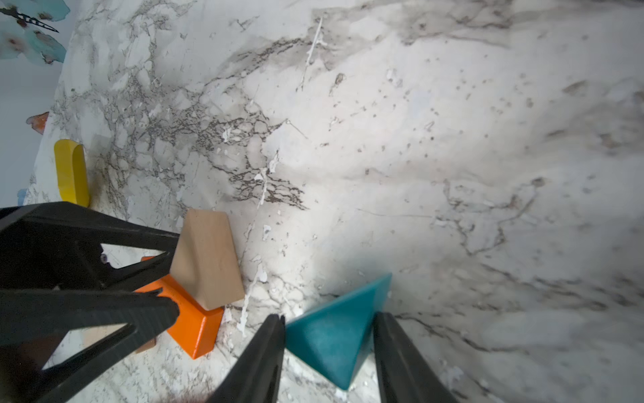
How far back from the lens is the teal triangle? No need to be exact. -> Approximately 86 millimeters.
